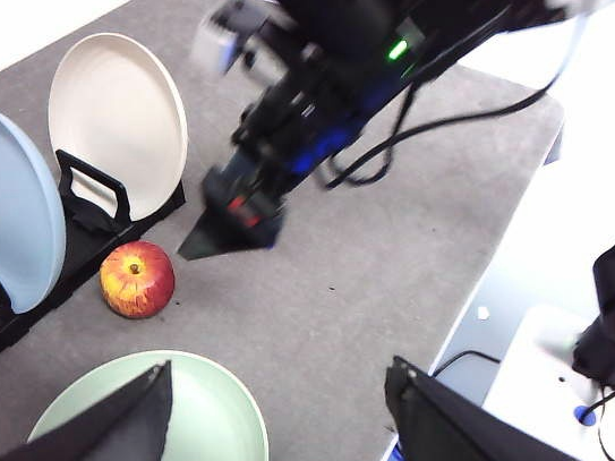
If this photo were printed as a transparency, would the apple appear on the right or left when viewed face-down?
right
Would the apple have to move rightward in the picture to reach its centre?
yes
